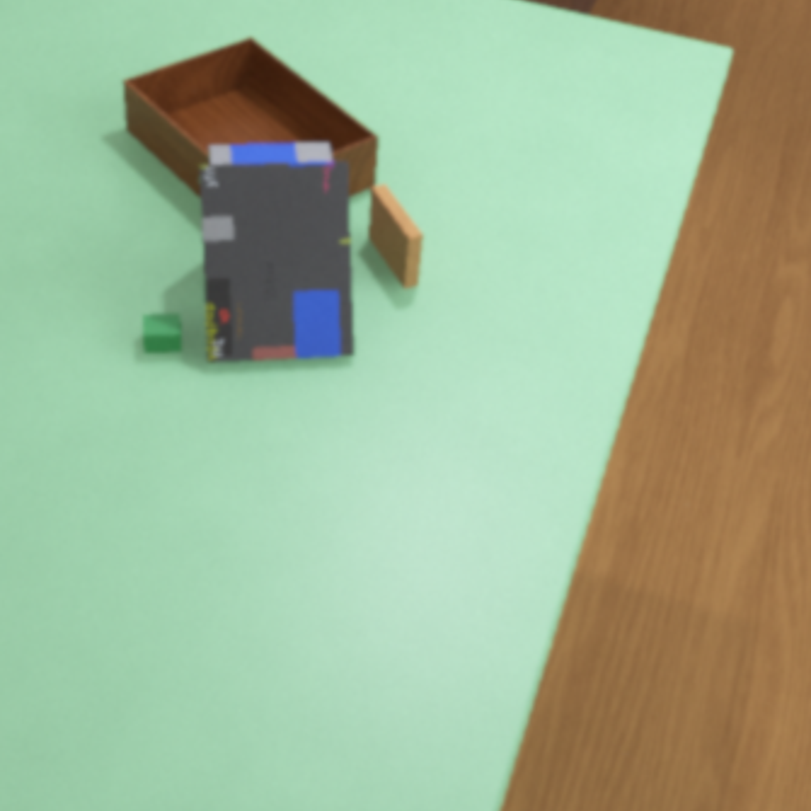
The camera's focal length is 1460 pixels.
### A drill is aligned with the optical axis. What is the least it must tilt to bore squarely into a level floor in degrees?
45

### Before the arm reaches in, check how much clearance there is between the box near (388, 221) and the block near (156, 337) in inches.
6

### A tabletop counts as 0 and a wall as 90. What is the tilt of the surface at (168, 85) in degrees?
90

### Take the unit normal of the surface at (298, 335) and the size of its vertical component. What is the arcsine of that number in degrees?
38

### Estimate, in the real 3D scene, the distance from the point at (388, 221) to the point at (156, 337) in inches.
7

